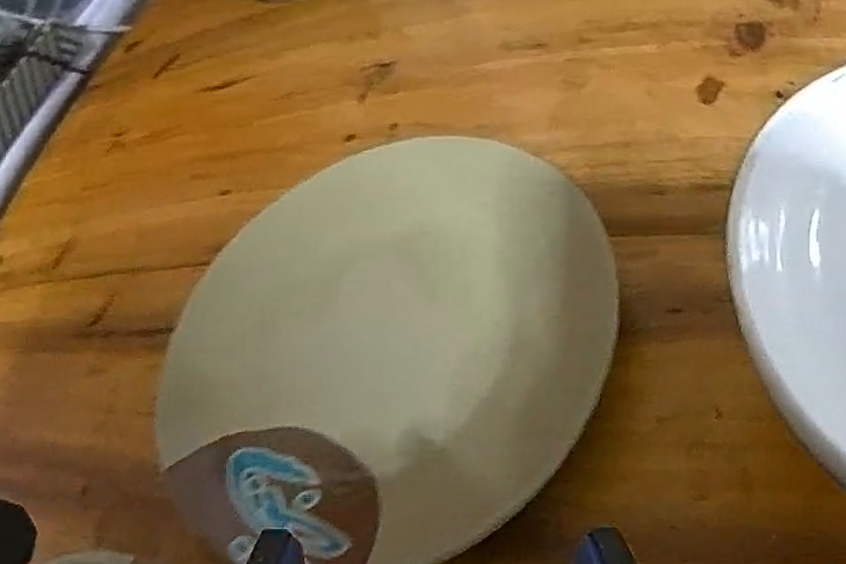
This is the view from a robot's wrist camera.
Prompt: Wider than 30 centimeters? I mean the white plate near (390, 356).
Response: nope

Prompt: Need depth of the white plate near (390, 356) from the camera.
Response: 0.210 meters

